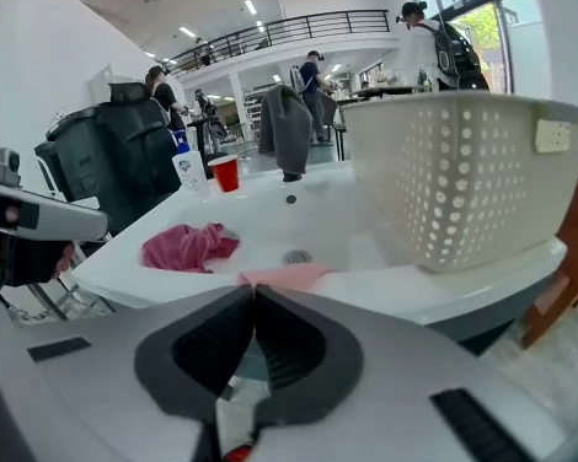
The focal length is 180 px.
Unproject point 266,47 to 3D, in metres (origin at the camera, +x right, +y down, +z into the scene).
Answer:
(-0.474, -5.428, 3.866)

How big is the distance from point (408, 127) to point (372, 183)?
18.0 centimetres

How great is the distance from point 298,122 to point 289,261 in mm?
266

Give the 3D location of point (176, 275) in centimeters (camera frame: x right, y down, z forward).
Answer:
(-13.5, 6.0, 20.3)

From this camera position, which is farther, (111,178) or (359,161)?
(111,178)

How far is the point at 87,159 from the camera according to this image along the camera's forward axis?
69.6 centimetres

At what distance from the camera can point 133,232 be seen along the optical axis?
0.307 metres

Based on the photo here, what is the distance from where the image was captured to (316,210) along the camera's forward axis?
1.312 ft

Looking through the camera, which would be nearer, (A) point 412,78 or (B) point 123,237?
(B) point 123,237

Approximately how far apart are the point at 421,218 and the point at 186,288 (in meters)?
0.247

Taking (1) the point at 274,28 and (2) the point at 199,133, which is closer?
(2) the point at 199,133

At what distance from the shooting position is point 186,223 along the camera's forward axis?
0.389m

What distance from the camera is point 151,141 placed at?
0.963 m

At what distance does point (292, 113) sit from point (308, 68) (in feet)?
9.632

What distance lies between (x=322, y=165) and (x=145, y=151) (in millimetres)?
856

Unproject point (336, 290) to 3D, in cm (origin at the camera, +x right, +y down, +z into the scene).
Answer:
(4.3, 5.4, 16.9)

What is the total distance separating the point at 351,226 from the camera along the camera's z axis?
15.76 inches

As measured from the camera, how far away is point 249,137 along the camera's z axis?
5.490m

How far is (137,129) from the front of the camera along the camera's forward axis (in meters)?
0.840

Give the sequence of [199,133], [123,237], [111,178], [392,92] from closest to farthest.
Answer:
[123,237] < [111,178] < [199,133] < [392,92]

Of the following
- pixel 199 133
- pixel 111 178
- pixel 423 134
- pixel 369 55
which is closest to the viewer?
pixel 423 134

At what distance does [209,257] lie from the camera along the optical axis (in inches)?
14.76

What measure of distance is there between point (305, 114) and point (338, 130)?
152.9 cm
